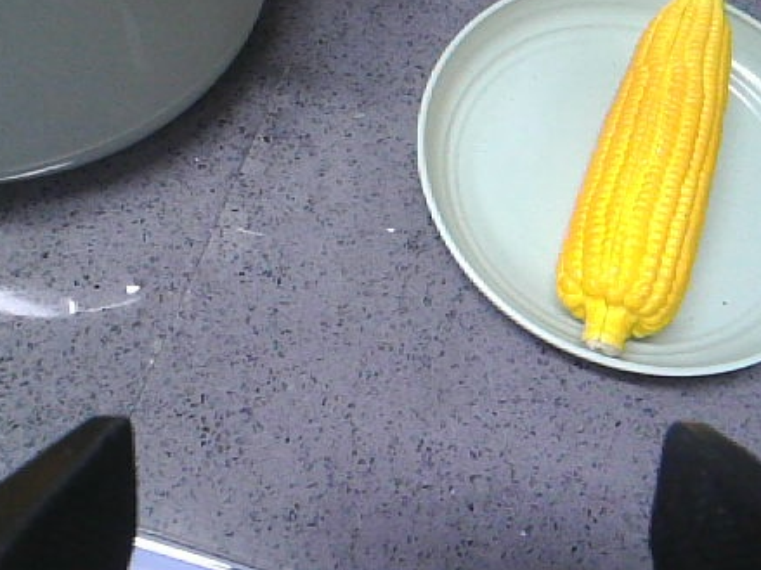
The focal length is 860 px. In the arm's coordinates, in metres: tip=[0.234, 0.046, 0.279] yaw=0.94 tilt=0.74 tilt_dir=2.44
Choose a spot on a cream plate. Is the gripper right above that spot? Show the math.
Cream plate: at (520, 87)
Going straight down, the gripper lands at: (350, 559)
Offset right in the picture: about 0.073 m
Offset up in the picture: about 0.209 m
Picture right, in the arm's axes = (cos(yaw), sin(yaw)) = (cos(0.94), sin(0.94)) = (0.590, 0.808)
Picture up, in the arm's axes = (-sin(yaw), cos(yaw)) = (-0.808, 0.590)
Move = offset right * picture right + offset up * picture up = 0.073 * (0.590, 0.808) + 0.209 * (-0.808, 0.590) = (-0.126, 0.182) m
New position = tip + move = (0.234, 0.046) + (-0.126, 0.182) = (0.108, 0.228) m
Distance to move = sqrt((-0.126)^2 + 0.182^2) = 0.221 m
Lined up (within 0.02 m)? 0.221 >= 0.02, so no
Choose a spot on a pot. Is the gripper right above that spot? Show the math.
Pot: at (19, 56)
Going straight down, the gripper lands at: (350, 559)
Offset right in the picture: about -0.114 m
Offset up in the picture: about 0.149 m
Picture right, in the arm's axes = (cos(yaw), sin(yaw)) = (cos(0.94), sin(0.94)) = (0.590, 0.808)
Picture up, in the arm's axes = (-sin(yaw), cos(yaw)) = (-0.808, 0.590)
Move = offset right * picture right + offset up * picture up = -0.114 * (0.590, 0.808) + 0.149 * (-0.808, 0.590) = (-0.188, -0.004) m
New position = tip + move = (0.234, 0.046) + (-0.188, -0.004) = (0.046, 0.042) m
Distance to move = sqrt((-0.188)^2 + (-0.004)^2) = 0.188 m
Lined up (within 0.02 m)? 0.188 >= 0.02, so no
